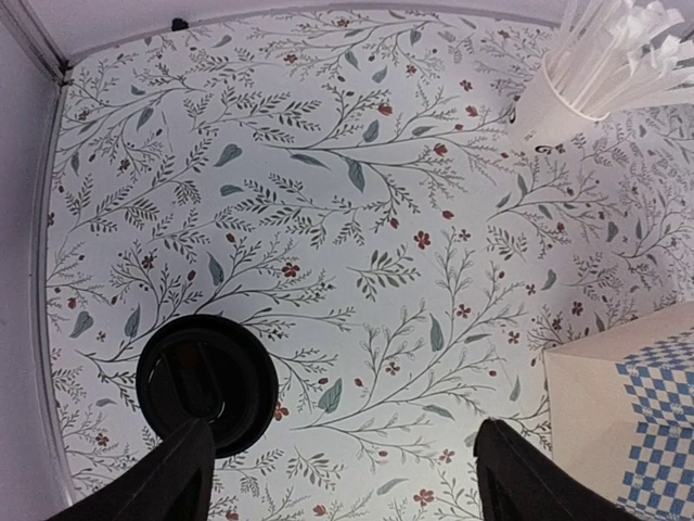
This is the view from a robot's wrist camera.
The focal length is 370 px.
- Is pixel (320,402) nearer the camera than pixel (124,100) is? (Y/N)
- Y
- From the camera, how far is pixel (552,121) (inches)? Tell me briefly.
- Approximately 12.3 inches.
- Could you estimate how far pixel (646,422) is from the camera (inches)? Tell me briefly.
- About 8.4 inches.
- For this image, determine the depth of pixel (136,481). Use inches. Tell me briefly.
- 2.3 inches, roughly.
- What's the camera's distance to pixel (172,79) (inches)? Tell me briefly.
- The depth is 14.4 inches.
- Say the depth of pixel (189,83). Use inches. Tell me briefly.
- About 14.4 inches.
